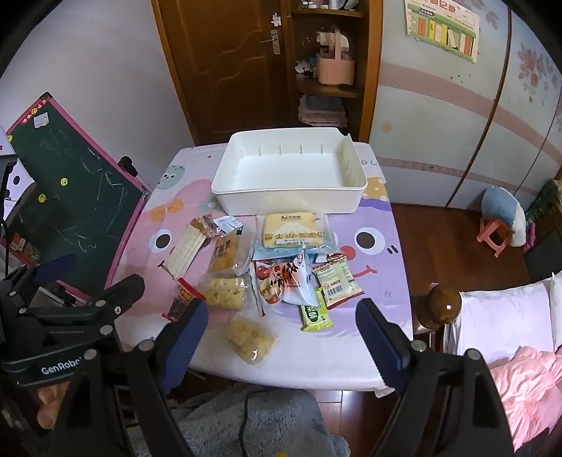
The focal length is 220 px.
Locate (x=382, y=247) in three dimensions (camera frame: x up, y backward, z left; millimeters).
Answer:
(-36, -397, -201)

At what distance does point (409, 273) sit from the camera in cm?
98.8

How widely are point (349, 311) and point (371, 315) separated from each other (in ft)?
0.912

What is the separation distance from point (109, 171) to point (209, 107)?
43.85 inches

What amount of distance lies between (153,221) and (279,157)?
0.406 m

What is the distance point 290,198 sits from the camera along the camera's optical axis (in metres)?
0.414

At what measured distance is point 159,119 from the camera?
3.985 feet

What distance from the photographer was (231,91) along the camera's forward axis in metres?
1.348

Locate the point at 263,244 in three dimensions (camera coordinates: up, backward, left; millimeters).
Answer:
(-30, -407, 33)

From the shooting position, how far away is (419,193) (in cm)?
118.9

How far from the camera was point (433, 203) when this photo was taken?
1237mm

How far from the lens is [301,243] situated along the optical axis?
1.297ft

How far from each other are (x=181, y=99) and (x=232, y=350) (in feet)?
5.742

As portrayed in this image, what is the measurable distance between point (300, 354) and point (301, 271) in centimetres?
14.2

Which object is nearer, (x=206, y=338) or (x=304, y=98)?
(x=206, y=338)

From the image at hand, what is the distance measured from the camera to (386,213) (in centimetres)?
44.0

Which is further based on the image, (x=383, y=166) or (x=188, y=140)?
(x=188, y=140)

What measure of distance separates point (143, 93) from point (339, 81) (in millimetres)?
1187

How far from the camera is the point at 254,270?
38.9cm

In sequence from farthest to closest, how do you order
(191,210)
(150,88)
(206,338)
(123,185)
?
(150,88) > (123,185) > (191,210) > (206,338)

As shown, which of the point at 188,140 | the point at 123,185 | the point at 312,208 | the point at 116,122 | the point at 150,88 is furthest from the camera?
the point at 188,140

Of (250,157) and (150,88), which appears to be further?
(150,88)

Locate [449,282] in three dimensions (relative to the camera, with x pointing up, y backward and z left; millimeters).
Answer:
(-278, -905, -929)
